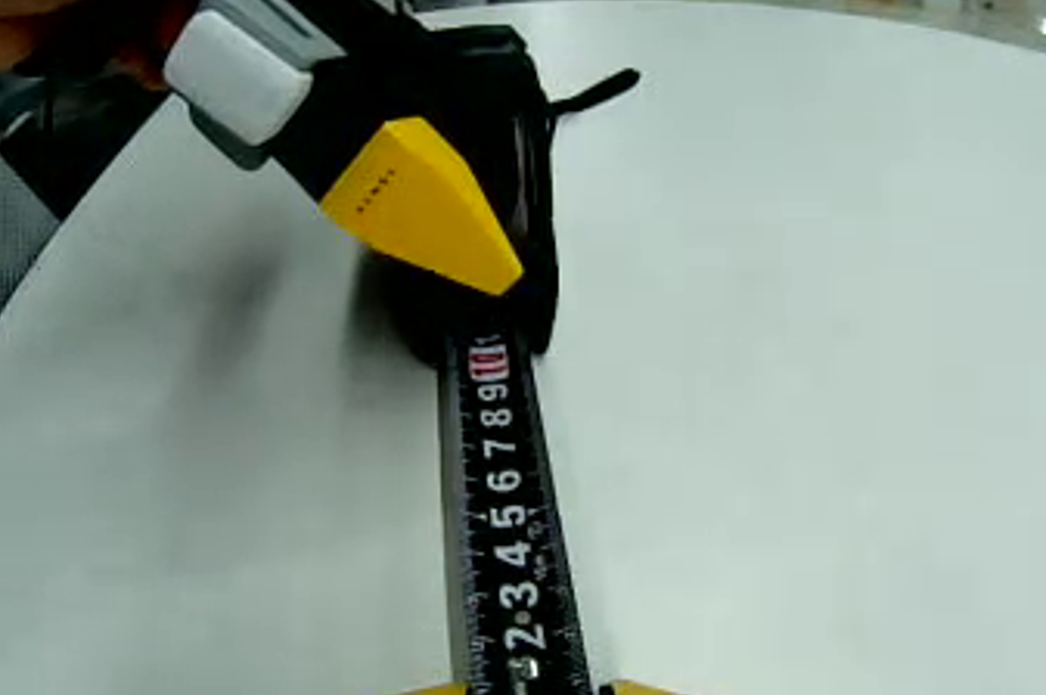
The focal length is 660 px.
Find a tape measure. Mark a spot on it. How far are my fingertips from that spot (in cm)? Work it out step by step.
Where the fingertips would meet: at (564, 664), depth ≈ 12.5 cm
Tape measure: at (523, 665), depth ≈ 11.3 cm
Ahead = object depth − fingertip depth = 11.3 − 12.5 = -1.2 cm
Right of the fingertips ≈ -0.8 cm
Down from the fingertips ≈ -0.6 cm
Total distance = √(ahead² + right² + down²) = √((-1.2)² + (-0.8)² + (-0.6)²) = 1.6 cm
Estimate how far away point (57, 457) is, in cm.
17.2
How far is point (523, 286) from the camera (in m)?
0.182
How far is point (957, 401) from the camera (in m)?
0.183
